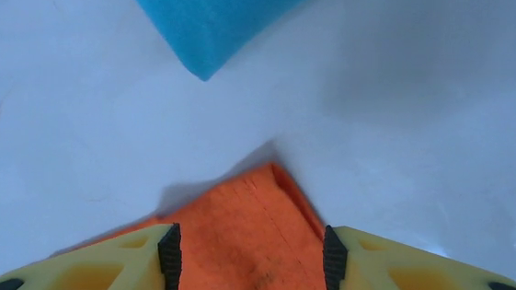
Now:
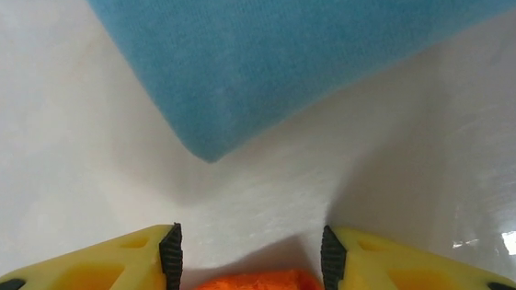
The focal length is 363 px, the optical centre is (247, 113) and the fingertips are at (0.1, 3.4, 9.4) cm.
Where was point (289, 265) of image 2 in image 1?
[267, 158]
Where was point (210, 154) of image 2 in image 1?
[203, 73]
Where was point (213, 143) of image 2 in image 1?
[205, 64]
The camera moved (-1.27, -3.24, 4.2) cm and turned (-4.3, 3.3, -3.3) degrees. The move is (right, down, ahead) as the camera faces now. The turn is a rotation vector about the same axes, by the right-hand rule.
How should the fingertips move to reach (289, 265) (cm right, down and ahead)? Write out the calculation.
Match in image 1: (267, 158)
Lens distortion: small
With the camera's turn undone = (267, 158) rotated by (4.3, -3.3, 3.3) degrees = (244, 131)
Disparity in y = 131 - 265 = -134 px
Pixels from centre = 131 - 113 = 18 px
Depth = (focal length * move down - pixels from centre * move ahead) / disparity = (363 * (-3.24) - 18 * 4.2) / (-134) = (-1176.12 - 75.6) / (-134) = -1251.72 / (-134) = 9.3 cm
Right of the camera = (x - centre x) * depth / focal length = (289 - 247) * 9.3 / 363 = 1.1 cm
Down from the camera = (y - centre y) * depth / focal length = (265 - 113) * 9.3 / 363 = 3.9 cm
From the fingertips = (right, down, depth) - fingertips = (1.1, 3.9, 9.3) - (0.1, 3.4, 9.4) = (1.0, 0.5, -0.1) cm
Between the fingers? yes
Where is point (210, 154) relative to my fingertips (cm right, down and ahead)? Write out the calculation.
Match in image 1: (203, 73)
Lens distortion: small
With the camera's turn undone = (203, 73) rotated by (4.3, -3.3, 3.3) degrees = (184, 42)
Disparity in y = 42 - 154 = -112 px
Pixels from centre = 42 - 113 = -71 px
Depth = (focal length * move down - pixels from centre * move ahead) / disparity = (363 * (-3.24) - (-71) * 4.2) / (-112) = (-1176.12 - (-298.2)) / (-112) = -877.92 / (-112) = 7.8 cm
Right of the camera = (x - centre x) * depth / focal length = (210 - 247) * 7.8 / 363 = -0.8 cm
Down from the camera = (y - centre y) * depth / focal length = (154 - 113) * 7.8 / 363 = 0.9 cm
From the fingertips = (right, down, depth) - fingertips = (-0.8, 0.9, 7.8) - (0.1, 3.4, 9.4) = (-0.9, -2.5, -1.6) cm
Between the fingers? no
